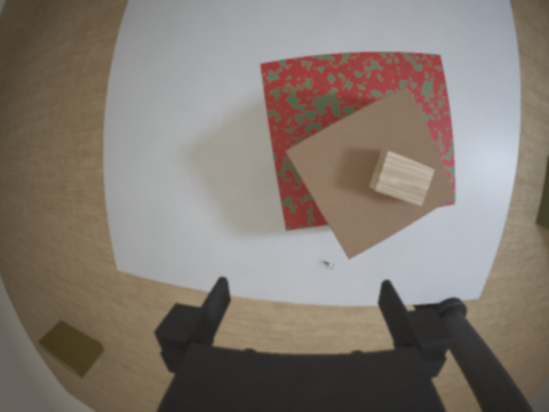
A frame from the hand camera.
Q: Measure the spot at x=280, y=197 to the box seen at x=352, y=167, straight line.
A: about 13.2 cm
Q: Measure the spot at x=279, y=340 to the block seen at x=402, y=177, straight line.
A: about 129.7 cm
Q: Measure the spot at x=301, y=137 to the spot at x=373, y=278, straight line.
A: about 24.2 cm
